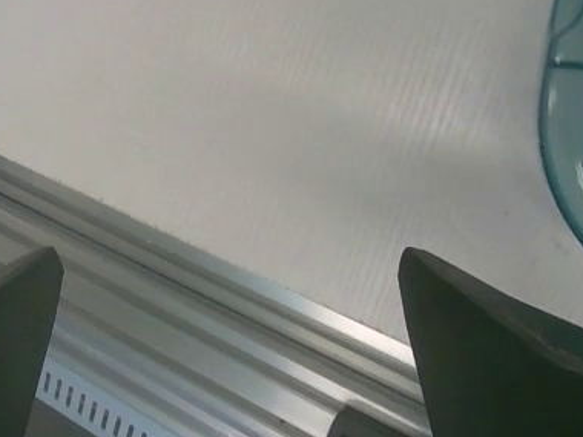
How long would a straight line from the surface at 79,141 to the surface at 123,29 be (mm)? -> 83 mm
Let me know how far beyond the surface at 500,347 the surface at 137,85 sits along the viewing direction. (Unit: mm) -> 276 mm
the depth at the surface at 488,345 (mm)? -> 104 mm
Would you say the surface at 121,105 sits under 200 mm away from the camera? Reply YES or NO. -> NO
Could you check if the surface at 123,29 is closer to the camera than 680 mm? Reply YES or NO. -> YES
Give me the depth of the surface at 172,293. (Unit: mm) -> 390 mm
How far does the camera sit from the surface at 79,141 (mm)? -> 398 mm
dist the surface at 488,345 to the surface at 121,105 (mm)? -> 328 mm
